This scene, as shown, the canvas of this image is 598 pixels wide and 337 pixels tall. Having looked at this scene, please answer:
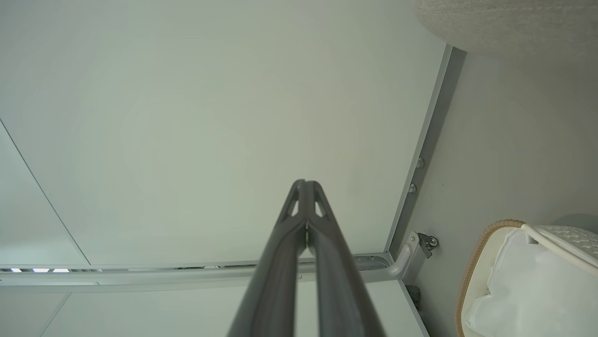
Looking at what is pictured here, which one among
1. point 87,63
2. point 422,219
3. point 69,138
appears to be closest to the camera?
point 87,63

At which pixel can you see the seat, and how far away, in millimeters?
(514,23), 166 millimeters

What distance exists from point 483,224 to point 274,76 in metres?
0.625

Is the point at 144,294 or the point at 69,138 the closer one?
the point at 69,138

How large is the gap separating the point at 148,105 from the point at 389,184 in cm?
73.1

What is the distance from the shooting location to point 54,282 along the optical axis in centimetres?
72.0

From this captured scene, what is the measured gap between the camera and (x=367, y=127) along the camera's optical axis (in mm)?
647

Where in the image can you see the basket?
(476, 253)

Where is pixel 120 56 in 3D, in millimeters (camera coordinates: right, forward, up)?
(-403, 501, 252)

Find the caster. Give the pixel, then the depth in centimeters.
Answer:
(427,242), 69.8 centimeters

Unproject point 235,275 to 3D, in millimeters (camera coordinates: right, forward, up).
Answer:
(-227, 813, -386)

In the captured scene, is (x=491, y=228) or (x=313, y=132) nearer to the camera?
(x=491, y=228)

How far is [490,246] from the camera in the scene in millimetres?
381

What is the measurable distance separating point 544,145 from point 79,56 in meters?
0.977

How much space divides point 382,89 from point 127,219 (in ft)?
2.828

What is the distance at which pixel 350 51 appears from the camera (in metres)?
0.547

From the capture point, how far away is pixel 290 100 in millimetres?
594

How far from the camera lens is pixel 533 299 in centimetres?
37.0

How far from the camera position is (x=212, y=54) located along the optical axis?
52.6 centimetres

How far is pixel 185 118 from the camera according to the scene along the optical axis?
1.928 feet
